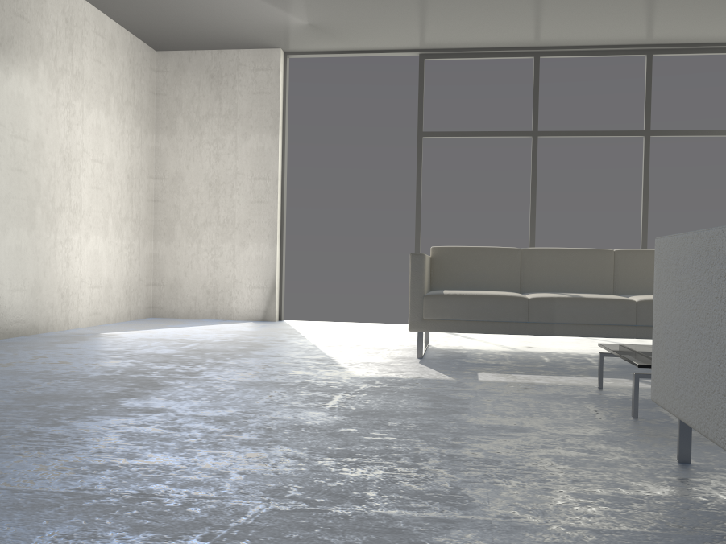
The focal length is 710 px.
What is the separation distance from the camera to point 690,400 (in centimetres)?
157

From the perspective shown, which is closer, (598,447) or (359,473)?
(359,473)

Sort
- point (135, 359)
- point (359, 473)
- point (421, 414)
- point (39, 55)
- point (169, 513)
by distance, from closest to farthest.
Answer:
point (169, 513), point (359, 473), point (421, 414), point (135, 359), point (39, 55)

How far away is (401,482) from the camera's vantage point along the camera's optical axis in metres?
1.65

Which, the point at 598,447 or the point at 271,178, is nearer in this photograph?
the point at 598,447

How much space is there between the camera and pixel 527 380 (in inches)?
129

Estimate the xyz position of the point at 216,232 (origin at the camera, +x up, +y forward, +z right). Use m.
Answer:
(0.37, 6.63, -1.36)

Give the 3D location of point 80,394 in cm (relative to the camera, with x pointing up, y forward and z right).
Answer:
(-46, 267, -106)

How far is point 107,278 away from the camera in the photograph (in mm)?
5878

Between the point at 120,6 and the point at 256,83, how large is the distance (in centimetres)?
139

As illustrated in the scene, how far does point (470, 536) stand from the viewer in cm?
132

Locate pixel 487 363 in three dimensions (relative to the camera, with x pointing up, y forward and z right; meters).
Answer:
(-0.50, 3.86, 0.68)

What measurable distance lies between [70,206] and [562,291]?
3573 millimetres

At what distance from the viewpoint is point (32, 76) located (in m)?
4.82

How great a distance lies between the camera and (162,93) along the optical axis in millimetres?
6706

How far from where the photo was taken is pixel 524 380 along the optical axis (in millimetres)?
3272

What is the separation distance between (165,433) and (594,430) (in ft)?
4.32

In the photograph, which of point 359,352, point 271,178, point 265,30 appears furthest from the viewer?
point 271,178

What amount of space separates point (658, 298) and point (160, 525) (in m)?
1.32

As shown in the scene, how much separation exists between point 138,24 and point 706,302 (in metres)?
5.61

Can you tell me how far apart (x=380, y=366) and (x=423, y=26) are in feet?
11.1

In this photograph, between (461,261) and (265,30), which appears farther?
(265,30)

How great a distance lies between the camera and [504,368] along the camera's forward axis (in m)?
3.64
